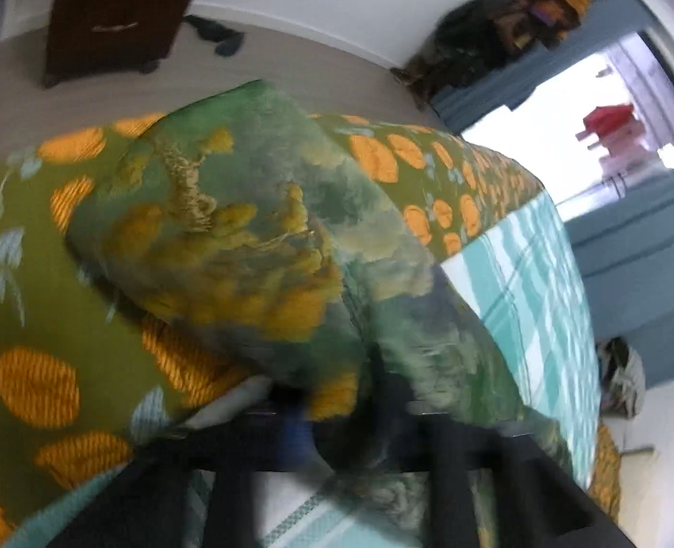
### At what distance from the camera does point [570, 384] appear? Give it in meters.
Around 0.467 m

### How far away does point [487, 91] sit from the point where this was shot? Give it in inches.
Around 65.3 in

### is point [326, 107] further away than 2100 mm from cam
No

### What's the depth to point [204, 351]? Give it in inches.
Around 3.6 in

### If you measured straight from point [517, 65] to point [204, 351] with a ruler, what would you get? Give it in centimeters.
Around 234.0 cm

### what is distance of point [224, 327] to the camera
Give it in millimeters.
Around 86 mm

